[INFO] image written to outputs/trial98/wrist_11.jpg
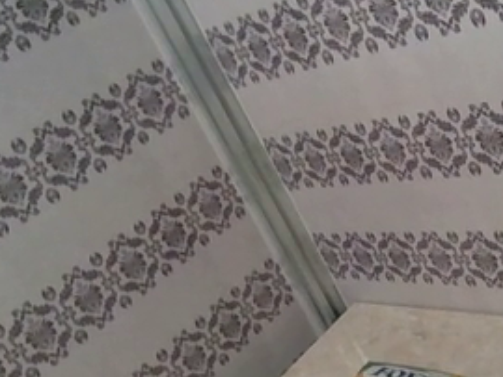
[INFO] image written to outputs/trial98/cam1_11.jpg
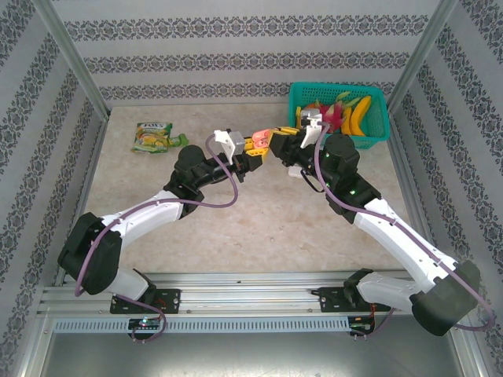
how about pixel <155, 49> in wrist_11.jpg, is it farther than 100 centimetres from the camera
No
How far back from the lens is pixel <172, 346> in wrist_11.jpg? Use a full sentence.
In camera coordinates, pixel <172, 346> in wrist_11.jpg has a depth of 84.2 centimetres.
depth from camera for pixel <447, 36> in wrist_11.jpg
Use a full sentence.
Judging by eye, pixel <447, 36> in wrist_11.jpg is 61.8 centimetres from the camera.
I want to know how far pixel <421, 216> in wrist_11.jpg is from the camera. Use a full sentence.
From the lens, pixel <421, 216> in wrist_11.jpg is about 75.8 centimetres away.
